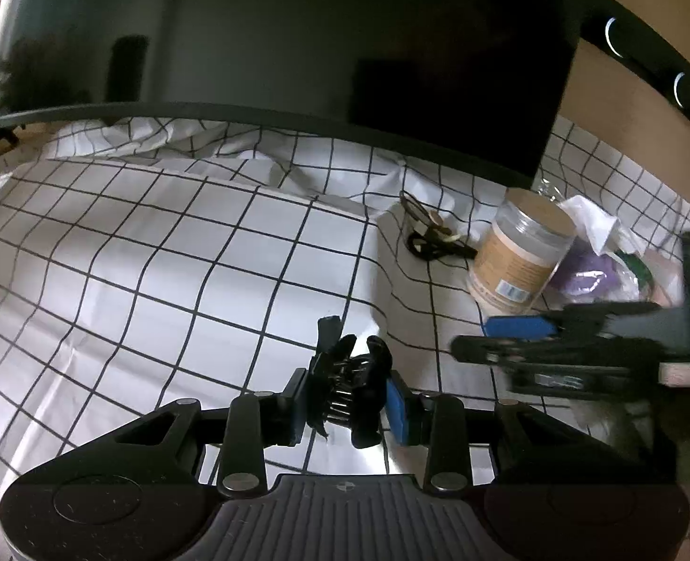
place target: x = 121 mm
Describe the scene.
A black gripper holds a small dark object above a surface covered with a white cloth with dark grid lines. A large dark screen stands at the back, and a jar with an orange-brown label sits to the right among other items. Another black mechanical part, out of focus, reaches in from the right.

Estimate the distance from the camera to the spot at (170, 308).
217 mm

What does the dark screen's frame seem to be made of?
It seems to be made of dark plastic or metal.

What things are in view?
Gripper, small black object, checked cloth, screen, labelled jar, purple item

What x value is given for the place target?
121 mm

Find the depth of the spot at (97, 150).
354 mm

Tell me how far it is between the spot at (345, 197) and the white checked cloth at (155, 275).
232 mm

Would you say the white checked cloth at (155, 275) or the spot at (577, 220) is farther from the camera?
the spot at (577, 220)

